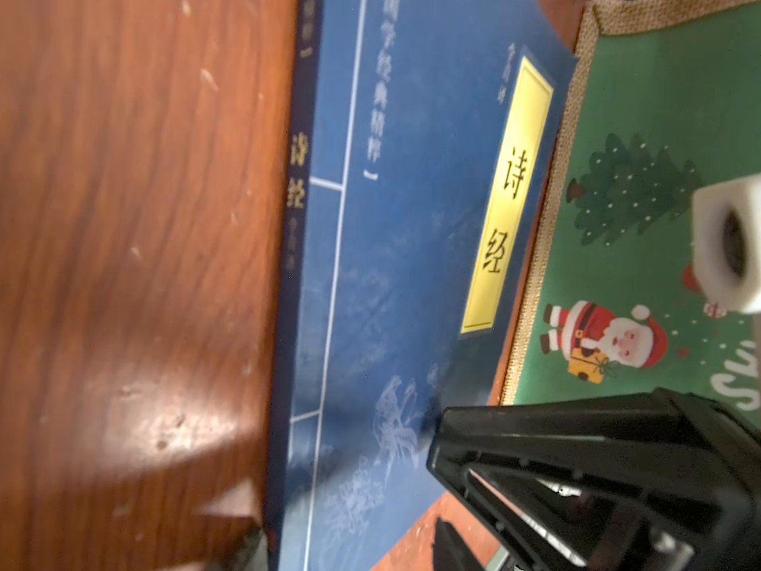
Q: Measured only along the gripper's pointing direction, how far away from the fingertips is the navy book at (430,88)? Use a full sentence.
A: The gripper's remaining advance to be level with the navy book at (430,88) is 50mm.
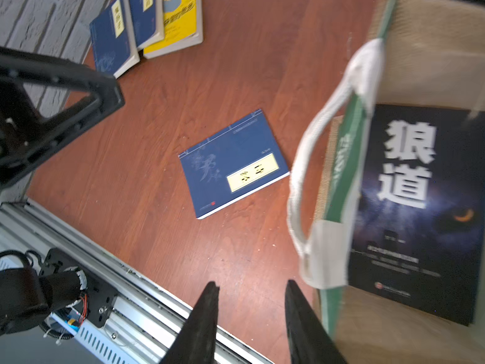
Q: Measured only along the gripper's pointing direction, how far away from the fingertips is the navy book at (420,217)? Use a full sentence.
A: The gripper's remaining advance to be level with the navy book at (420,217) is 127mm.
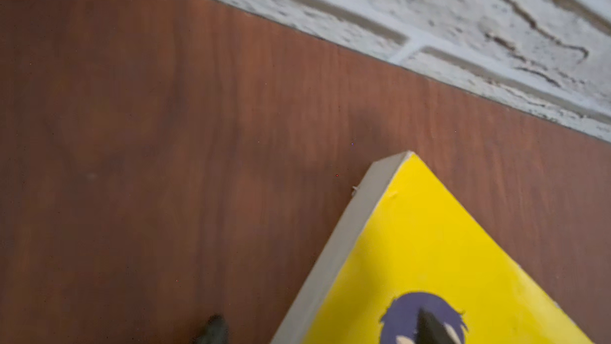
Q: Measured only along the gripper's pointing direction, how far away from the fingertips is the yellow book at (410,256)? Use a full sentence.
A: The gripper's remaining advance to be level with the yellow book at (410,256) is 21mm.
